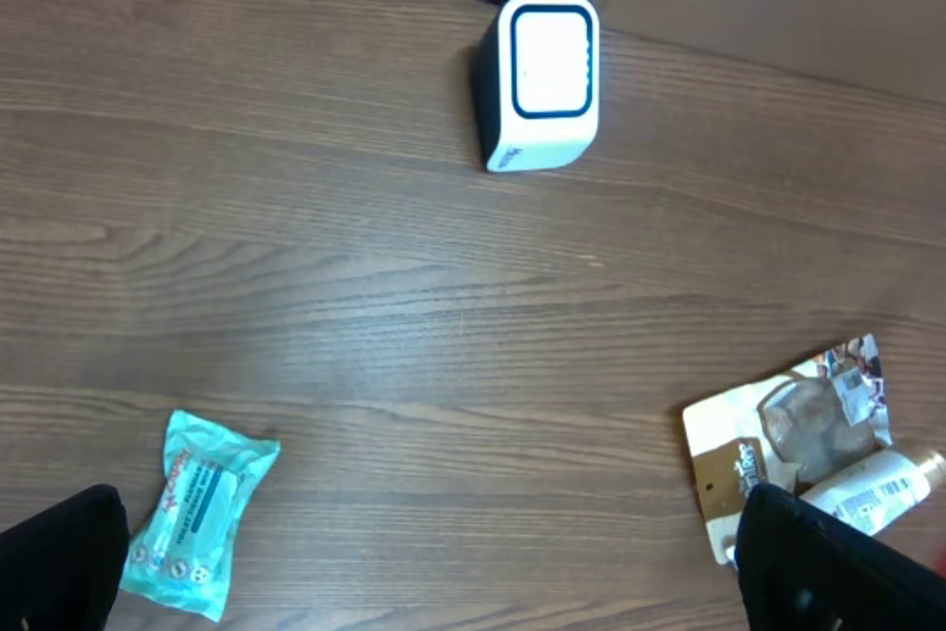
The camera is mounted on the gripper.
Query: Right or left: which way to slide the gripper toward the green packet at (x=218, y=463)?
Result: Left.
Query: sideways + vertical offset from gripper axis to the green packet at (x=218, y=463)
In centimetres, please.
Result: Left 14.6 centimetres, then down 20.4 centimetres.
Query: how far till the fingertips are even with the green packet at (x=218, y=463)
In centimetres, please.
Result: 25.1 centimetres.
